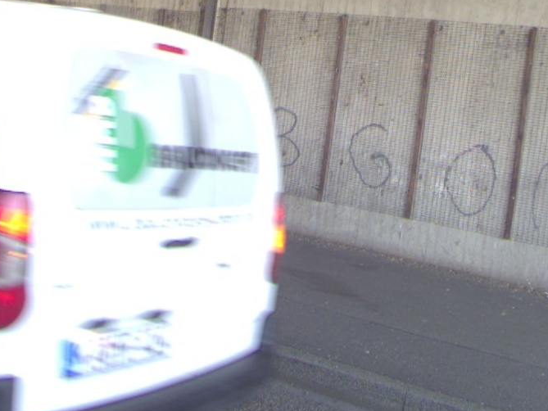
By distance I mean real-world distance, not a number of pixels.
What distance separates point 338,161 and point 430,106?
3.96 ft

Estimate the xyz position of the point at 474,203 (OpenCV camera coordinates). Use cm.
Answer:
(201, -2, 807)

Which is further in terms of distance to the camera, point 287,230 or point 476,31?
point 476,31

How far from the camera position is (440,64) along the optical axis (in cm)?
823

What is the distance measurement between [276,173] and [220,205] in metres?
0.48

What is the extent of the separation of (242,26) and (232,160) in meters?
6.64

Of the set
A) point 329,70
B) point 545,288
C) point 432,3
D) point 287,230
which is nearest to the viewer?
point 287,230

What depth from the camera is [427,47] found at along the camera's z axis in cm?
829

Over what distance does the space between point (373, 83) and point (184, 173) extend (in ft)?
19.6

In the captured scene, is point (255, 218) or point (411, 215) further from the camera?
point (411, 215)

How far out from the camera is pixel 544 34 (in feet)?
25.1

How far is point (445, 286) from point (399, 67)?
7.76 ft

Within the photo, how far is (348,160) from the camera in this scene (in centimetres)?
882

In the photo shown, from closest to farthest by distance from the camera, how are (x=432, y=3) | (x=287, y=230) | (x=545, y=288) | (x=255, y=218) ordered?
(x=255, y=218)
(x=287, y=230)
(x=545, y=288)
(x=432, y=3)

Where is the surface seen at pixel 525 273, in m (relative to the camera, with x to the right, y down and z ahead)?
(2.43, 0.63, 7.81)

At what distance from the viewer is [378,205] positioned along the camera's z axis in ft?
28.3

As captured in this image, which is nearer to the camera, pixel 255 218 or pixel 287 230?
pixel 255 218

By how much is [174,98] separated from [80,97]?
0.44 m

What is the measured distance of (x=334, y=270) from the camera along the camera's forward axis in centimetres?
752

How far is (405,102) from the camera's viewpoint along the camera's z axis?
845 centimetres

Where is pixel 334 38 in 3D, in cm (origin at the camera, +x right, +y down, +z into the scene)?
(68, -180, 887)

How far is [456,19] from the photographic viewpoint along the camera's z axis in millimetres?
8093

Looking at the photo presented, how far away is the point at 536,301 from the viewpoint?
732 centimetres
